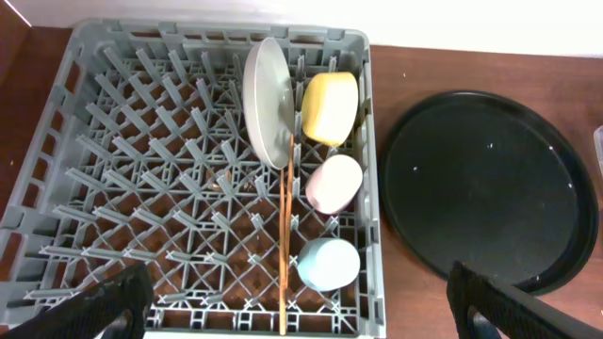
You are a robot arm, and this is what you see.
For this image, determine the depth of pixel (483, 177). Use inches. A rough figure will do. 21 inches.
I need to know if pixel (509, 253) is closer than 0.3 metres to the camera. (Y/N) N.
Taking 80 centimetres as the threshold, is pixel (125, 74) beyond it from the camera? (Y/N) N.
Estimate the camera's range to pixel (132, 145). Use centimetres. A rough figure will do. 52 centimetres.
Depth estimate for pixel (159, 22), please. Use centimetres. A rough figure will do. 51 centimetres.
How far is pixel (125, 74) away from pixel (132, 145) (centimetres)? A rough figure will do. 13 centimetres.
